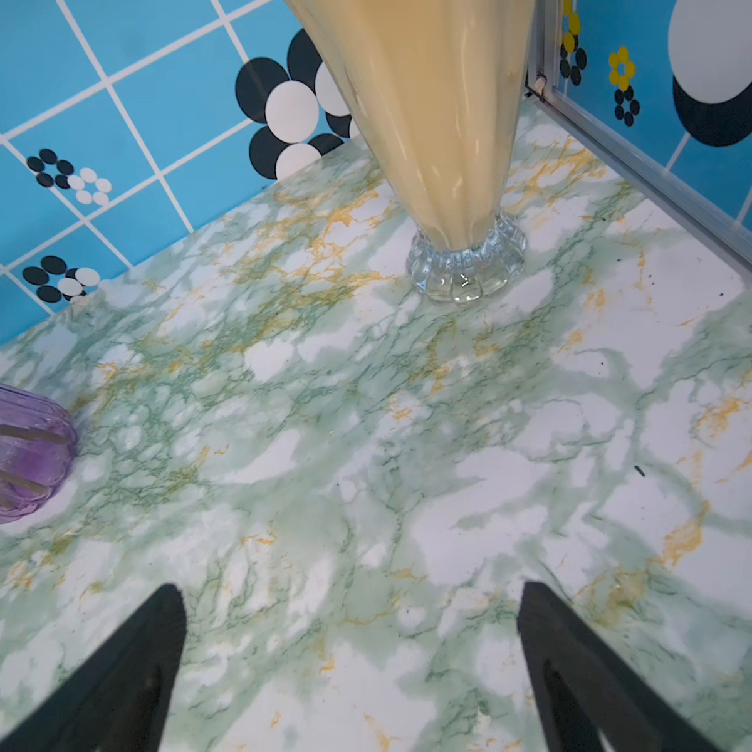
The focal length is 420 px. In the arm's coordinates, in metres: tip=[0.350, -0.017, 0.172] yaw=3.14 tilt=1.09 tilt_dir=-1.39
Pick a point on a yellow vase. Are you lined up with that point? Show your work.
Yellow vase: pixel (437, 131)
Where the gripper would land if lowered straight down: (443, 644)
Error right in the image ~ 0.042 m
Error up in the image ~ 0.203 m
Image right, in the arm's axes = (cos(yaw), sin(yaw)) = (cos(3.14), sin(3.14)) = (-1.000, 0.002)
Image up, in the arm's axes = (-sin(yaw), cos(yaw)) = (-0.002, -1.000)
Move = error right * image right + error up * image up = 0.042 * (-1.000, 0.002) + 0.203 * (-0.002, -1.000) = (-0.042, -0.203) m
Goal = tip + move = (0.350, -0.017) + (-0.042, -0.203) = (0.308, -0.220) m
Length of the move = sqrt((-0.042)**2 + (-0.203)**2) = 0.207 m
Lined up (within 0.02 m)? 0.207 >= 0.02, so no
